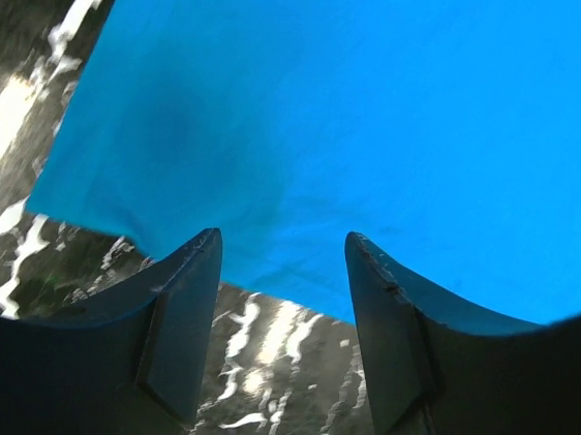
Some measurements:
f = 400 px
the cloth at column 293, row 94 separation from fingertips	79 mm
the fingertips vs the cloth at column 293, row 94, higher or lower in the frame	lower
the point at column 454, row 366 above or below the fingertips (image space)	below
